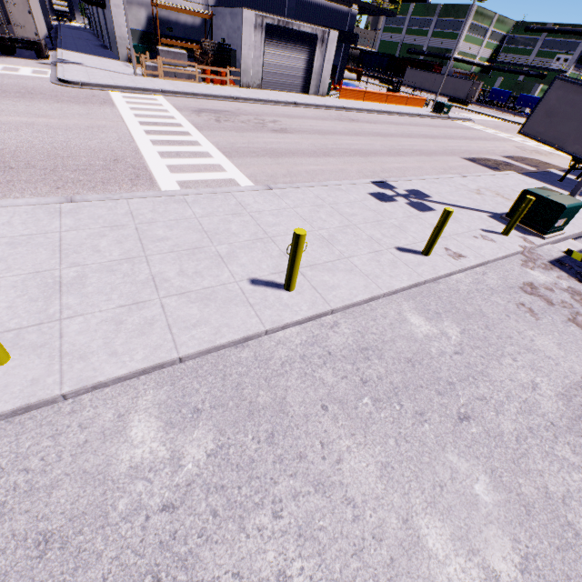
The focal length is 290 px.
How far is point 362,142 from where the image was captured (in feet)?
55.6

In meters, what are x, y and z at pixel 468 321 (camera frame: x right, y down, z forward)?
(3.47, 0.59, 5.68)

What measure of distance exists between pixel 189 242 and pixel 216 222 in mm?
1062

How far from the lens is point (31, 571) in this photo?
7.76 ft

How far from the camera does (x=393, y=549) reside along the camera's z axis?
283cm

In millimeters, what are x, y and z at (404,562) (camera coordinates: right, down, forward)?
(1076, 2580, 2766)

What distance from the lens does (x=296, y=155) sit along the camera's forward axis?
12.8m

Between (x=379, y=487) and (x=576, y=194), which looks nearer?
(x=379, y=487)

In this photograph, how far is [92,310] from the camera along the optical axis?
4.29m

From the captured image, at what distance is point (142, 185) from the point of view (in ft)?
27.1

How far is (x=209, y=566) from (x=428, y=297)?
5518 millimetres

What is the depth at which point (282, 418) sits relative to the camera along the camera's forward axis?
364 centimetres

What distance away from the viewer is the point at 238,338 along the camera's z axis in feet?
14.2

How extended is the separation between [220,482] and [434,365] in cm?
356

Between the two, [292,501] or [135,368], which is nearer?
[292,501]

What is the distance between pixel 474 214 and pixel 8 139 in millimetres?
15448

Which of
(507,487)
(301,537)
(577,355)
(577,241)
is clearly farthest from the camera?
(577,241)

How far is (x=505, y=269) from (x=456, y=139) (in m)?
20.5

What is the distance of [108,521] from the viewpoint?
8.75 feet

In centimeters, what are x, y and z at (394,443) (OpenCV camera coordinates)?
(129, 190, 362)

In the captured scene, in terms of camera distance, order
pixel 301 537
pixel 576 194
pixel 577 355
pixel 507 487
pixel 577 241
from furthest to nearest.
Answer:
pixel 577 241, pixel 576 194, pixel 577 355, pixel 507 487, pixel 301 537

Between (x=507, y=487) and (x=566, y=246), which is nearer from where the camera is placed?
(x=507, y=487)

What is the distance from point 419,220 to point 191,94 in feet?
60.9
